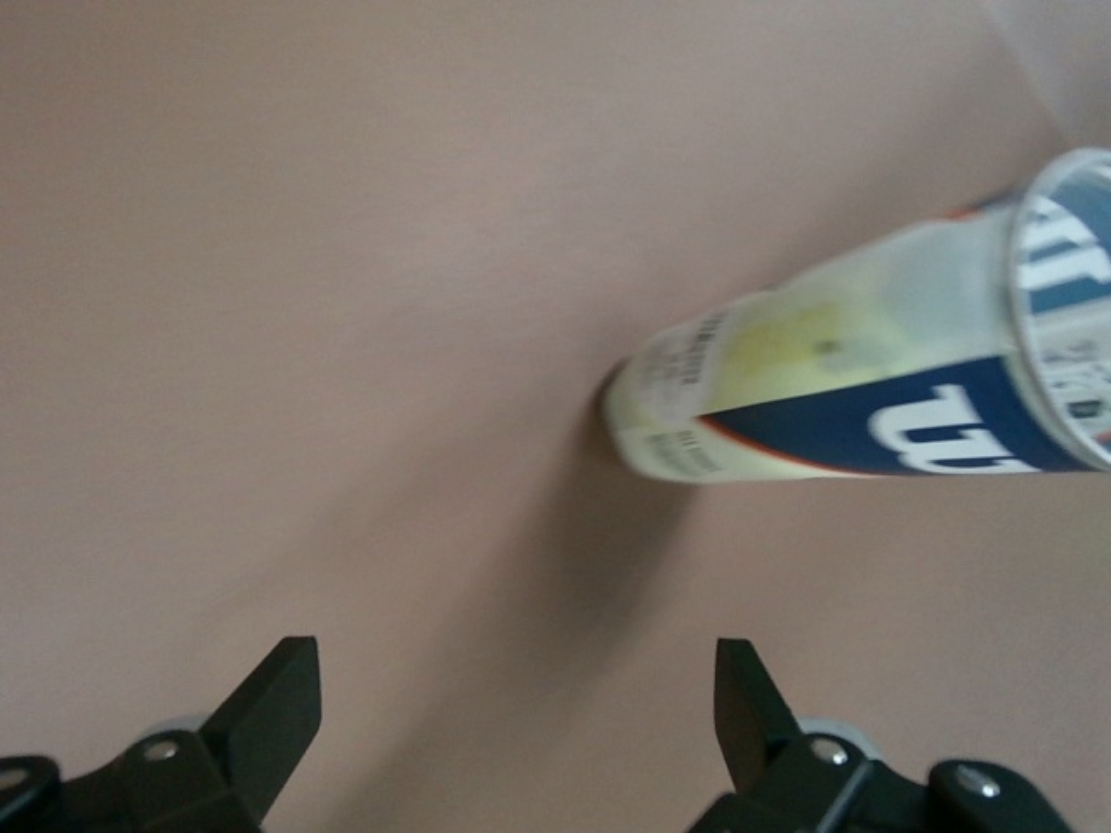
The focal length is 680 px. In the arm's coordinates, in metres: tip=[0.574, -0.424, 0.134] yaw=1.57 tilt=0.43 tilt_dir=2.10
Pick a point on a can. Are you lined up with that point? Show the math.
Can: at (868, 391)
Where the gripper would land: (422, 607)
Offset right in the picture ≈ 0.103 m
Offset up in the picture ≈ 0.073 m
Picture right, in the arm's axes = (cos(yaw), sin(yaw)) = (cos(1.57), sin(1.57)) = (0.001, 1.000)
Picture up, in the arm's axes = (-sin(yaw), cos(yaw)) = (-1.000, 0.001)
Move = offset right * picture right + offset up * picture up = 0.103 * (0.001, 1.000) + 0.073 * (-1.000, 0.001) = (-0.073, 0.103) m
New position = tip + move = (0.574, -0.424) + (-0.073, 0.103) = (0.501, -0.321) m
Length of the move = sqrt((-0.073)^2 + 0.103^2) = 0.126 m
Lined up (within 0.02 m)? 0.126 >= 0.02, so no
